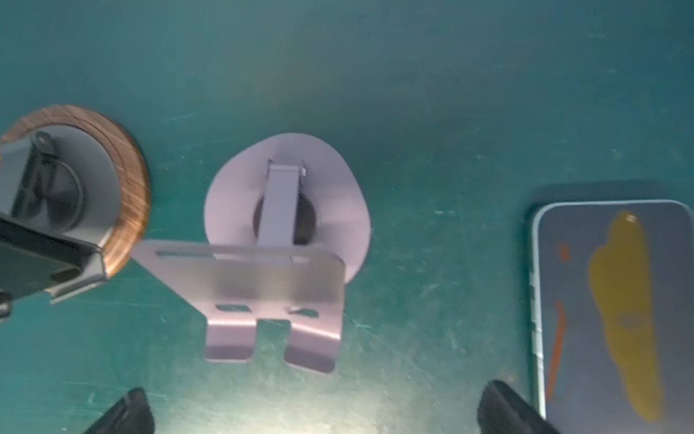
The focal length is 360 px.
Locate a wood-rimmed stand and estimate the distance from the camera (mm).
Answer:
(130, 204), 176 mm

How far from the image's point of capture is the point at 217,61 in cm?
18.5

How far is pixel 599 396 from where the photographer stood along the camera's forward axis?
188 mm

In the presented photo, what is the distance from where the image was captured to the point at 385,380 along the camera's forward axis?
190 mm

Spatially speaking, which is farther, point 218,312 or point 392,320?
point 392,320

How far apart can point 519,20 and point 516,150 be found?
63 mm

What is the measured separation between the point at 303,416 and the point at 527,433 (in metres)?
0.133

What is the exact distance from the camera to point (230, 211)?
0.602 ft

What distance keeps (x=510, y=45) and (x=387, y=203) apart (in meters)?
0.098

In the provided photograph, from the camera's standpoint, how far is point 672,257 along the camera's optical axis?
0.188m

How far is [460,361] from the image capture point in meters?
0.191

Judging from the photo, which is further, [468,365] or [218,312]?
[468,365]

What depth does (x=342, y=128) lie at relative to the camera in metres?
0.188

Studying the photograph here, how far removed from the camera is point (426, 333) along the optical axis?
0.190 meters

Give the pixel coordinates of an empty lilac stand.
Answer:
(275, 287)

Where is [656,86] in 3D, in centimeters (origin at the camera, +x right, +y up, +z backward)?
(15.1, 6.1, -19.3)

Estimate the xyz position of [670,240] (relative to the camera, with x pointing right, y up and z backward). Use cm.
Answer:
(15.1, -1.0, -18.9)

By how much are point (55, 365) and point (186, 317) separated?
7.7 centimetres
